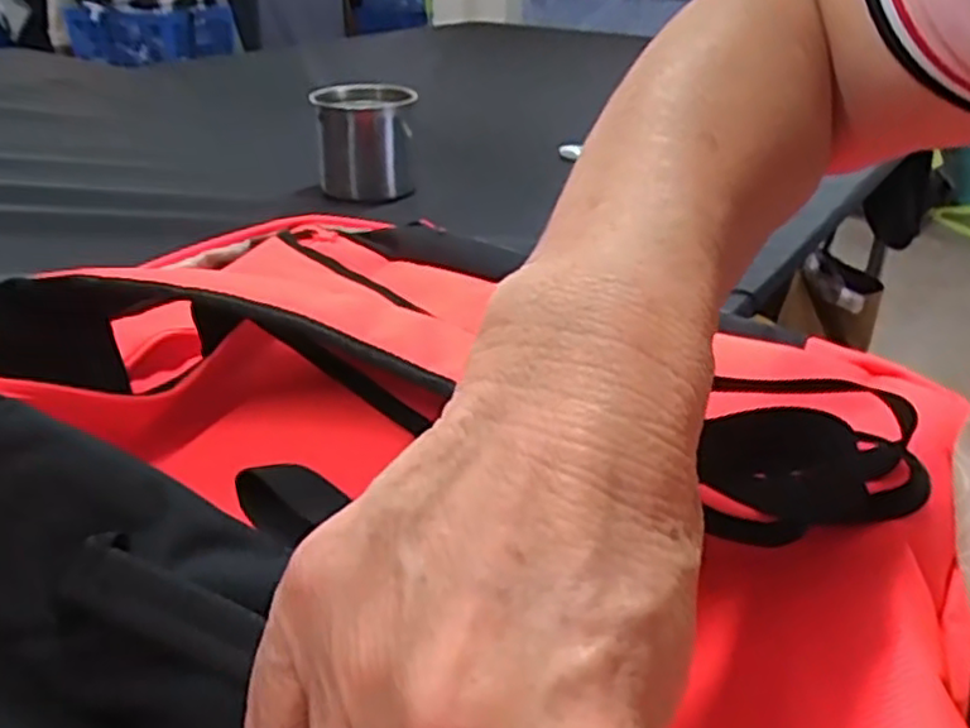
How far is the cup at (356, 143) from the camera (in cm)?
81.8
